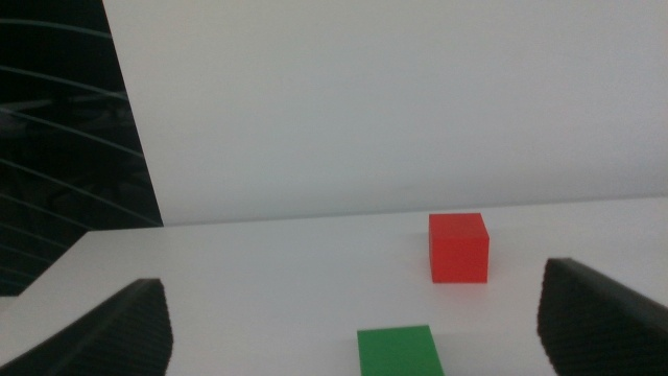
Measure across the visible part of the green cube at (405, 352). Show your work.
Actual span ≈ 4.9 cm
Edges: (360, 356), (435, 350)
Span in pixels = √((435 − 360)² + (356 − 350)²) = 75 px
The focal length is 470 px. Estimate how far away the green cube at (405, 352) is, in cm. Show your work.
Distance from the camera = focal length × actual span / span in pixels = 470 × 4.9 / 75 = 30.7 cm
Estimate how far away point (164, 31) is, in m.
0.543
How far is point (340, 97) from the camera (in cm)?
56.9
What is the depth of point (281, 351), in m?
0.379
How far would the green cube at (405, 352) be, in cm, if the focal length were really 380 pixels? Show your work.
Distance from the camera = focal length × actual span / span in pixels = 380 × 4.9 / 75 = 24.8 cm
